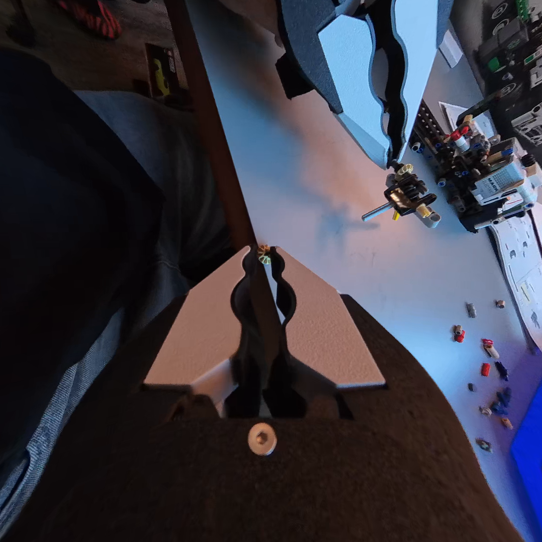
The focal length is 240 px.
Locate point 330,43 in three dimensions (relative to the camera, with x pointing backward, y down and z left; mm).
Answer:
(-128, -119, -31)

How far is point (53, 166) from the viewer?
0.503ft

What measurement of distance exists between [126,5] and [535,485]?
1.645 metres

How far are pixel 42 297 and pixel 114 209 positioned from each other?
8.1 cm

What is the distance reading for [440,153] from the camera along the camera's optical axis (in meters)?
0.293

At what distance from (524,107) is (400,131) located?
494 mm

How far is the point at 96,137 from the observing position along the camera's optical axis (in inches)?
7.81

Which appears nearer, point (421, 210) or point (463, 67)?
point (421, 210)

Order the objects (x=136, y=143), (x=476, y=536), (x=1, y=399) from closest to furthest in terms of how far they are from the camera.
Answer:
(x=476, y=536) < (x=1, y=399) < (x=136, y=143)

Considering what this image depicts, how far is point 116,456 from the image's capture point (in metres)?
0.046

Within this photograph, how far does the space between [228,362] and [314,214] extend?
144mm

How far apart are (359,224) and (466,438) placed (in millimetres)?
179

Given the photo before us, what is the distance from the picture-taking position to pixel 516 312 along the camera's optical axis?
34.0 centimetres

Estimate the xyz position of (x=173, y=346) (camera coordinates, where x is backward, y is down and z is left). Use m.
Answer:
(-0.073, 0.023, 0.030)

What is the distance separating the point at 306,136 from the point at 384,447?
21.1cm

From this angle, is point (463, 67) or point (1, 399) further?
point (463, 67)

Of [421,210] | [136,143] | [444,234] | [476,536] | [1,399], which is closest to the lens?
[476,536]

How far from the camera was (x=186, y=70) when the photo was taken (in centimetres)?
18.1

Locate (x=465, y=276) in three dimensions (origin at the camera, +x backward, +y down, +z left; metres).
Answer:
(-0.287, 0.007, -0.228)

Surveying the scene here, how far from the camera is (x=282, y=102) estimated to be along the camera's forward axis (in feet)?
0.639

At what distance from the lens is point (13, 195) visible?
12.9 centimetres

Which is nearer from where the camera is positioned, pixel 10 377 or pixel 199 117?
pixel 10 377

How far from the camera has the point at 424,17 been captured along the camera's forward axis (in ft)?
0.427
